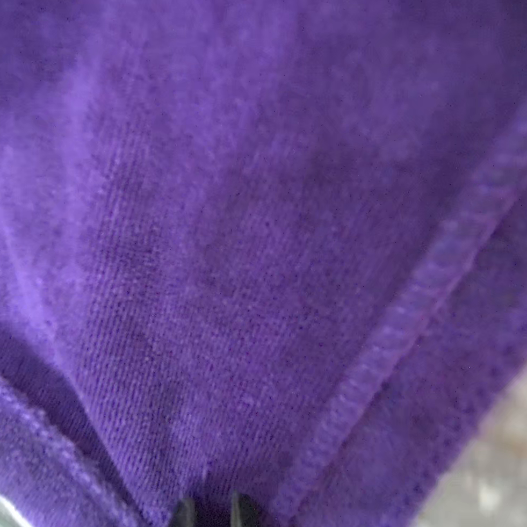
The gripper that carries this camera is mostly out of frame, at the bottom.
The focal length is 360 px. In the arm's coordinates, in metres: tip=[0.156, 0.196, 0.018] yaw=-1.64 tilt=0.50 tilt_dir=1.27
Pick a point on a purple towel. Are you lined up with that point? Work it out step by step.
Purple towel: pixel (207, 244)
Spot straight below the gripper: (210, 517)
Gap right in the picture ≈ -0.002 m
Gap up in the picture ≈ 0.066 m
Picture right, in the arm's axes = (cos(yaw), sin(yaw)) = (cos(-1.64), sin(-1.64)) = (-0.069, -0.998)
Picture up, in the arm's axes = (-sin(yaw), cos(yaw)) = (0.998, -0.069)
Move = gap right × picture right + gap up × picture up = -0.002 × (-0.069, -0.998) + 0.066 × (0.998, -0.069) = (0.066, -0.003) m
New position = tip + move = (0.156, 0.196) + (0.066, -0.003) = (0.222, 0.193) m
Length of the move = √(0.066² + (-0.003)²) = 0.066 m
Lined up (within 0.02 m)? 0.066 ≥ 0.02, so no
